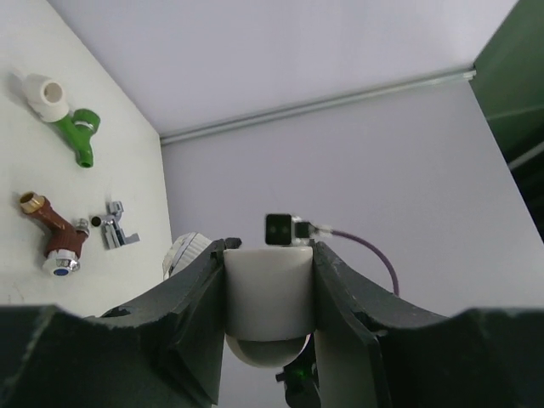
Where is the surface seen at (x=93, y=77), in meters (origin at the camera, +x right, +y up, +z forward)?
(-0.341, 0.247, 0.621)

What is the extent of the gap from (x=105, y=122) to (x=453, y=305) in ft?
2.878

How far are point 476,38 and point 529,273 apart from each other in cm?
60.3

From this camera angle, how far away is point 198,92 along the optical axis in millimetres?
824

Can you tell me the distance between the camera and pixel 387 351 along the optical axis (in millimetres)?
51

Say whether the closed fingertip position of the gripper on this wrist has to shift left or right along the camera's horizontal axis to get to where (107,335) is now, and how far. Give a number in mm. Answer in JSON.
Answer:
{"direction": "left", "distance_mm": 20}

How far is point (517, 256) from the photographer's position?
826mm

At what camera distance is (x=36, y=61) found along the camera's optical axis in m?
0.459

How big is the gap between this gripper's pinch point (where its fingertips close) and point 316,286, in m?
0.038

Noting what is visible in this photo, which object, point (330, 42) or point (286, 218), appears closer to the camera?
point (286, 218)

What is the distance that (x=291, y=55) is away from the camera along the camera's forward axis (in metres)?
0.768

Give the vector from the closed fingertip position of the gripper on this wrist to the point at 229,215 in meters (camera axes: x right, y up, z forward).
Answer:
(-0.122, 0.000, 0.764)

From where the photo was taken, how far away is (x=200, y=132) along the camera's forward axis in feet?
3.175

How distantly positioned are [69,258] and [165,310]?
381mm

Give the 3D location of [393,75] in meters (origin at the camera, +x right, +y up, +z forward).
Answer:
(0.332, 0.371, 0.918)

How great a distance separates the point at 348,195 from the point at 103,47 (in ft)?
2.143

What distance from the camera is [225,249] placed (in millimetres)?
131

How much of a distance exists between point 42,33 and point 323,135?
673 millimetres

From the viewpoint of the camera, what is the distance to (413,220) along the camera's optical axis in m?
0.869

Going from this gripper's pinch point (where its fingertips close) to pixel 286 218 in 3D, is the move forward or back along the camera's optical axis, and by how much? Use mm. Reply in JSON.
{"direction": "forward", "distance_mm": 273}

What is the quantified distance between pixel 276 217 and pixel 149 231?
40.5 cm

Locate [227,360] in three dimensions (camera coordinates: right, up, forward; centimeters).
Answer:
(-11.6, -37.7, 82.5)

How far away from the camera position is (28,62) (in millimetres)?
442

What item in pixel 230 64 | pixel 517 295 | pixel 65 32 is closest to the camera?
pixel 65 32

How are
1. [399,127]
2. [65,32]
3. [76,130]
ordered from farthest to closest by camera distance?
[399,127] > [65,32] > [76,130]

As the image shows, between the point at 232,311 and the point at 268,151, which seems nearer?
the point at 232,311

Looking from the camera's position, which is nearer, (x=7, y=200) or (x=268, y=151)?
(x=7, y=200)
